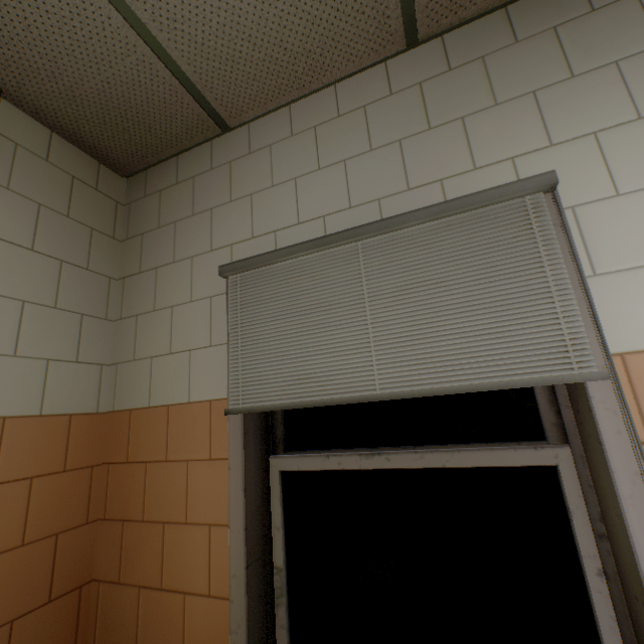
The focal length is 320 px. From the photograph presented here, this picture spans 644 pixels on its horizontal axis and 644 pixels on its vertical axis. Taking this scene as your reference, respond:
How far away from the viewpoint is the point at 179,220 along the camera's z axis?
5.90ft

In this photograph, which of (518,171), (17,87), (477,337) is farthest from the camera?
(17,87)

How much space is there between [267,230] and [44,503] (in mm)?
1537

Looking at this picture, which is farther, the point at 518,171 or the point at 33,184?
the point at 33,184

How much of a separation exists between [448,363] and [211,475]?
3.53ft

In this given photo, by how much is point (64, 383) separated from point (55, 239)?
28.2 inches

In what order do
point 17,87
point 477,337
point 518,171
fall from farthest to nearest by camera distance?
point 17,87 > point 518,171 > point 477,337

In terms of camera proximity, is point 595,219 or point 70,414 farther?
point 70,414

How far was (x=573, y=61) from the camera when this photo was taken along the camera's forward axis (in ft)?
3.88

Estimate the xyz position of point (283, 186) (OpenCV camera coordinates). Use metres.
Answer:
(-0.19, -0.66, 1.57)

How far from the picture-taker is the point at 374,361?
1.14 metres

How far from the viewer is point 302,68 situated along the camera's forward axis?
1487 mm

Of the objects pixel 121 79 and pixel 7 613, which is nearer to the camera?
pixel 7 613

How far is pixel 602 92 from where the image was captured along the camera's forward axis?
3.69 ft

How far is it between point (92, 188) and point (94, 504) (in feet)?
5.51

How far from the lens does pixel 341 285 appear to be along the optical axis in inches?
49.4

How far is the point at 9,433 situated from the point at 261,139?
1.75 m

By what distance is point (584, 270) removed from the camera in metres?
1.03

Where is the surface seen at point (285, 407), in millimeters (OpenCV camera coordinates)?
(-139, 321, 1216)

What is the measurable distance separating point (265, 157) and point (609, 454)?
1803mm

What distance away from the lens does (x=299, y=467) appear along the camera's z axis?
135 centimetres

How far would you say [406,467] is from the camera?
119cm

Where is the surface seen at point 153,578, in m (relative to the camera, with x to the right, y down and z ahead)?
(-0.72, 1.10, 1.38)
